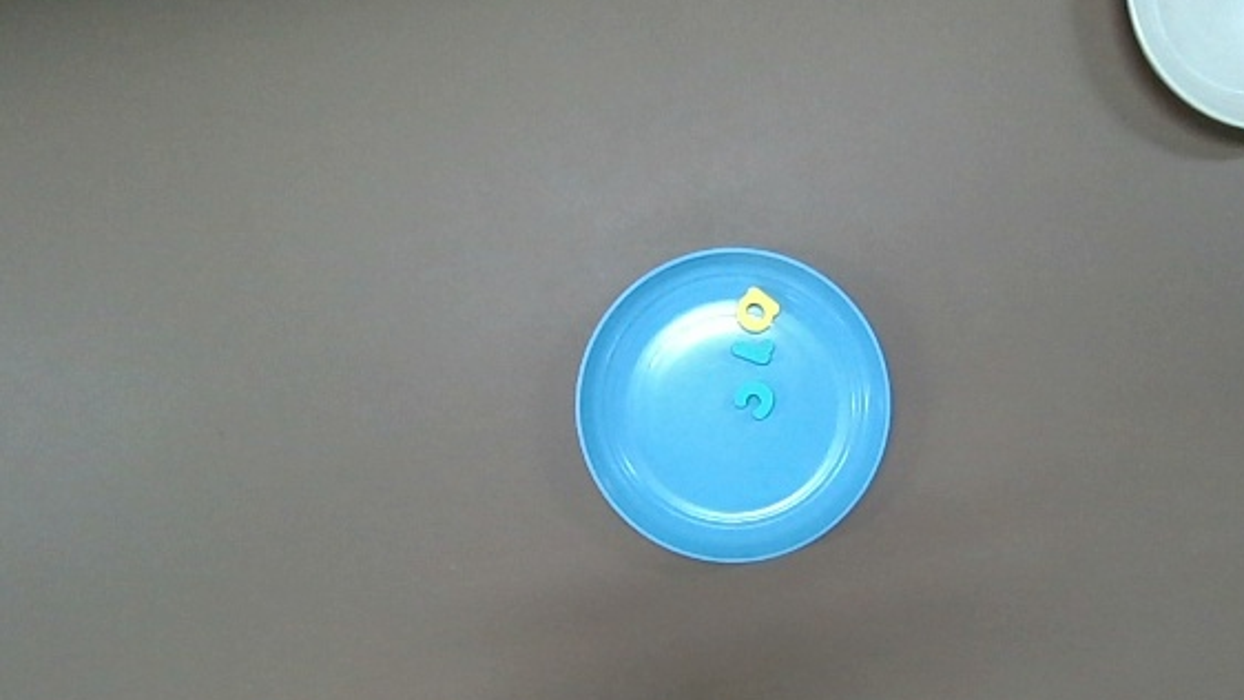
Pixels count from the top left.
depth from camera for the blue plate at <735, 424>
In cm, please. 55.7 cm
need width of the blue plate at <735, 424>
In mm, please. 195 mm
